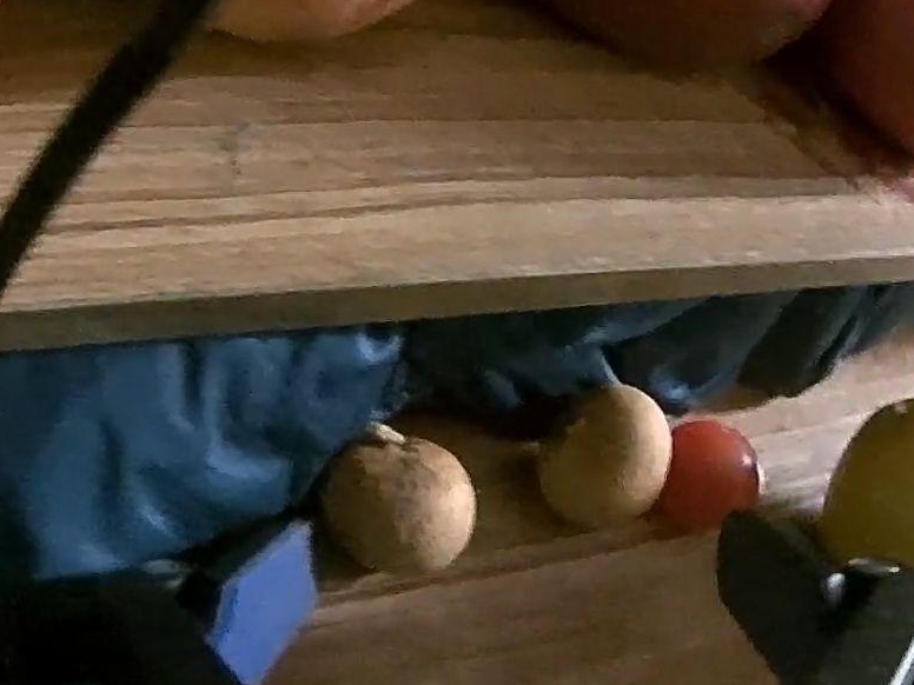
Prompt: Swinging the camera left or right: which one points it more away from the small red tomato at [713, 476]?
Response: left

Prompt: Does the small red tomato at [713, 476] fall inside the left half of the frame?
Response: no

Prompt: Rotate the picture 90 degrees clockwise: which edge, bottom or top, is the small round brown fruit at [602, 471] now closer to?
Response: bottom

